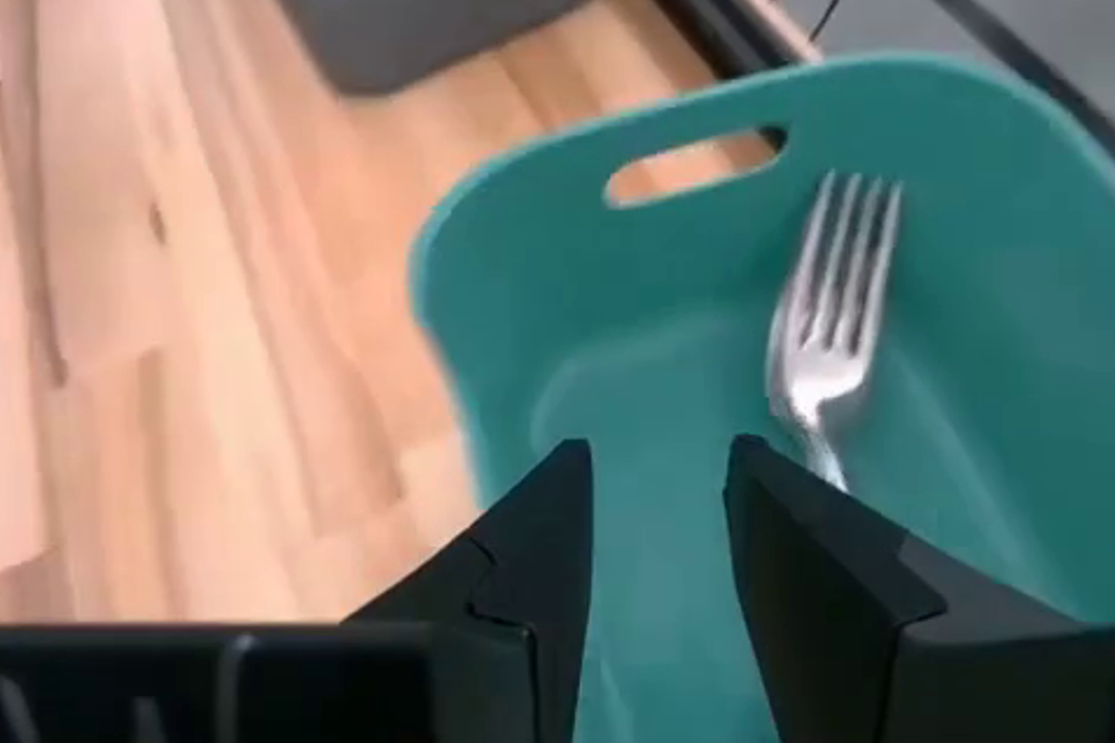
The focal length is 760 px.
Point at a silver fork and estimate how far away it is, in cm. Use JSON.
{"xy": [826, 318], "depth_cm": 19.4}
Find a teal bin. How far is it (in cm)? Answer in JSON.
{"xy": [1092, 445], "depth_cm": 17.4}
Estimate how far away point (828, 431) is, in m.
0.195
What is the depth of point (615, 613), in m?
0.189
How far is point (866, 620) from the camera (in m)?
0.065
